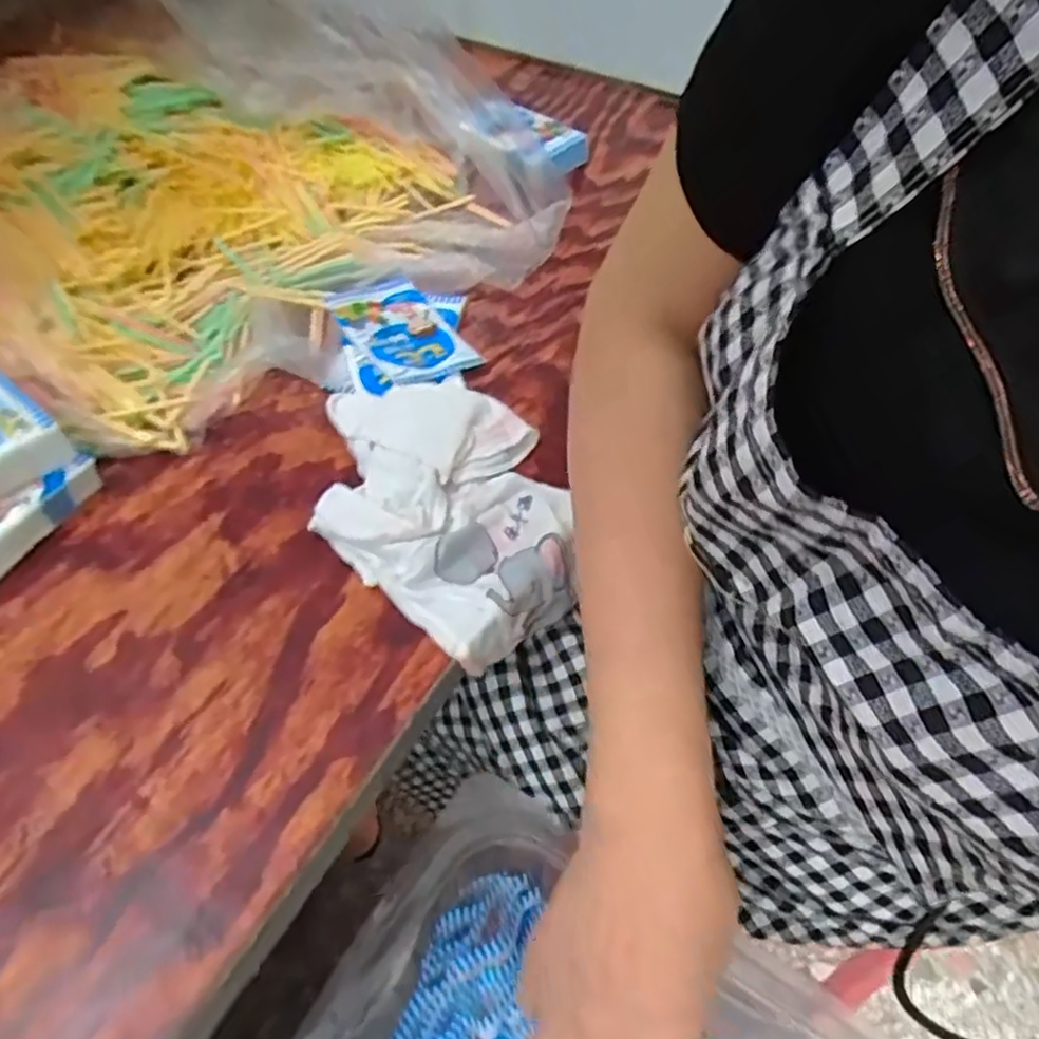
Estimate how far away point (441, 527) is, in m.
0.40
